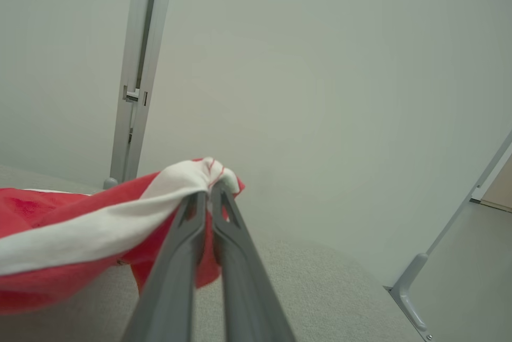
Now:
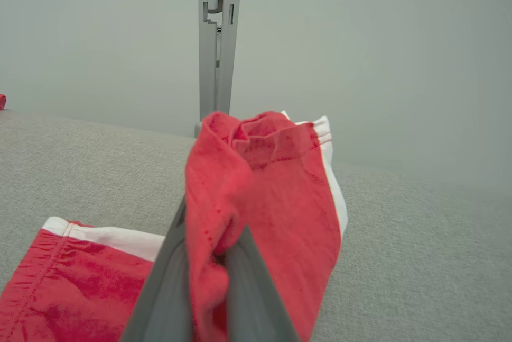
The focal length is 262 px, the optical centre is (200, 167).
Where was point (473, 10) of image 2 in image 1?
[300, 124]
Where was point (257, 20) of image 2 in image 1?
[164, 105]
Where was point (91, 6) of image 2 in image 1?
[23, 65]
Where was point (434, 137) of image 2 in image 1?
[285, 205]
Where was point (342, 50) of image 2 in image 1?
[222, 137]
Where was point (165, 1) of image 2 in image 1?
[93, 77]
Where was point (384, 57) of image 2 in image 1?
[250, 146]
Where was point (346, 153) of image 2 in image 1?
hidden
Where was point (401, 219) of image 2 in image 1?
hidden
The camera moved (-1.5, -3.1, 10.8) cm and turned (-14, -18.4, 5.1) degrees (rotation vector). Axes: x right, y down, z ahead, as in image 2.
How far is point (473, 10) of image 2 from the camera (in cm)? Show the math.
Same point in image 1: (300, 124)
Lens distortion: too large to triangulate
Estimated depth ≈ 39.9 cm
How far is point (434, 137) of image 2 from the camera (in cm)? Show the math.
Same point in image 1: (285, 205)
Lens distortion: too large to triangulate
Estimated depth ≈ 53.4 cm
